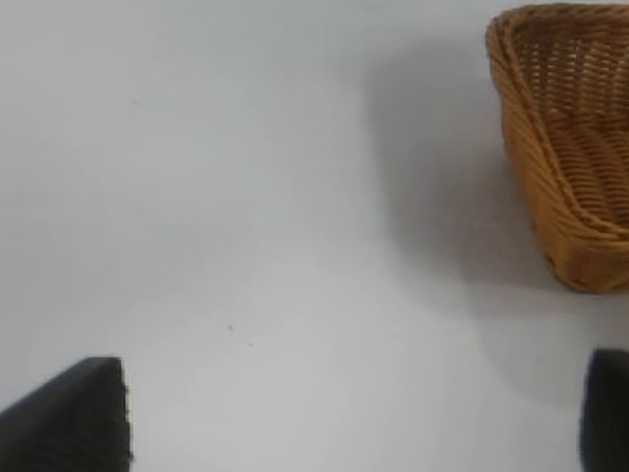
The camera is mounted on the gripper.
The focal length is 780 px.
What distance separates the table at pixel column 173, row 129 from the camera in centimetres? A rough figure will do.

51cm

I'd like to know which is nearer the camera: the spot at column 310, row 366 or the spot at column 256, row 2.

the spot at column 310, row 366

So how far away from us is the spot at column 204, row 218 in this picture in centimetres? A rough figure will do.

46cm

